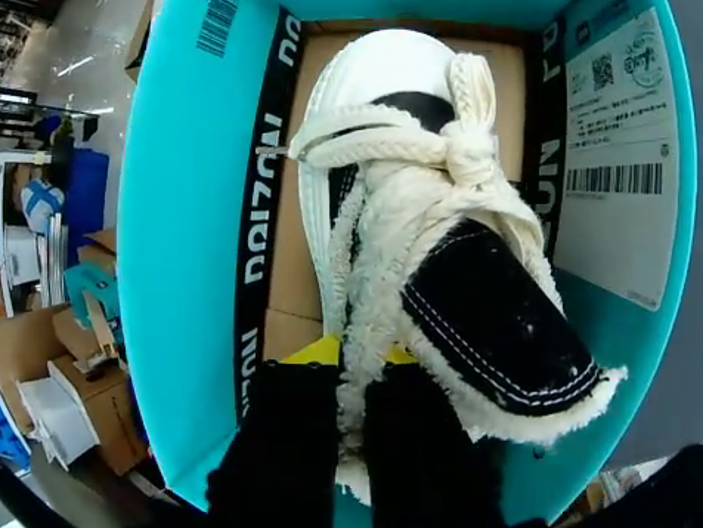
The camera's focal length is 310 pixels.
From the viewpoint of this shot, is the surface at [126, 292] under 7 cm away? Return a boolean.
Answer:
false
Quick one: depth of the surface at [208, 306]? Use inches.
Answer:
~6.9 in
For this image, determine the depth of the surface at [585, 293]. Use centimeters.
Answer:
~12.4 cm
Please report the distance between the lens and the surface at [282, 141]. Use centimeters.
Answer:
~20.7 cm
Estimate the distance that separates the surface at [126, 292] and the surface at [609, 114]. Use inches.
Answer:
~9.6 in
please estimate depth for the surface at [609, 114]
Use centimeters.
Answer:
~9.6 cm
